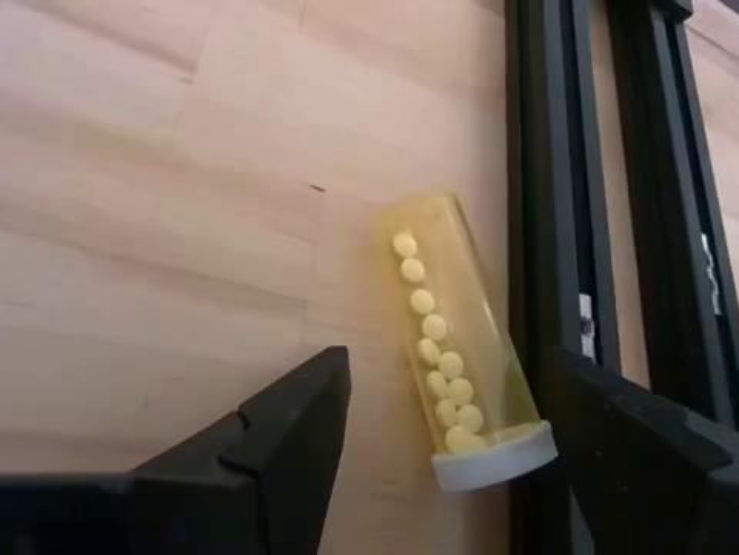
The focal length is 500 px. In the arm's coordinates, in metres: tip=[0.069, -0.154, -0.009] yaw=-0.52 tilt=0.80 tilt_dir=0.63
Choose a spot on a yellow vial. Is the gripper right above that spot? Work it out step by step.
Yellow vial: pixel (461, 339)
Going straight down, the gripper lands at: (451, 362)
Gap right in the picture ≈ 0.003 m
Gap up in the picture ≈ 0.005 m
Picture right, in the arm's axes = (cos(yaw), sin(yaw)) = (cos(-0.52), sin(-0.52)) = (0.868, -0.497)
Picture up, in the arm's axes = (-sin(yaw), cos(yaw)) = (0.497, 0.868)
Move = gap right × picture right + gap up × picture up = 0.003 × (0.868, -0.497) + 0.005 × (0.497, 0.868) = (0.005, 0.003) m
New position = tip + move = (0.069, -0.154) + (0.005, 0.003) = (0.074, -0.151) m
Length of the move = √(0.005² + 0.003²) = 0.006 m
Lined up (within 0.02 m)? 0.006 < 0.02, so yes
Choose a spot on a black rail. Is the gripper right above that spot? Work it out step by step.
Black rail: pixel (538, 201)
Going straight down, the gripper lands at: (451, 362)
Gap right in the picture ≈ 0.028 m
Gap up in the picture ≈ 0.045 m
Picture right, in the arm's axes = (cos(yaw), sin(yaw)) = (cos(-0.52), sin(-0.52)) = (0.868, -0.497)
Picture up, in the arm's axes = (-sin(yaw), cos(yaw)) = (0.497, 0.868)
Move = gap right × picture right + gap up × picture up = 0.028 × (0.868, -0.497) + 0.045 × (0.497, 0.868) = (0.047, 0.025) m
New position = tip + move = (0.069, -0.154) + (0.047, 0.025) = (0.116, -0.129) m
Length of the move = √(0.047² + 0.025²) = 0.053 m
Lined up (within 0.02 m)? 0.053 ≥ 0.02, so no
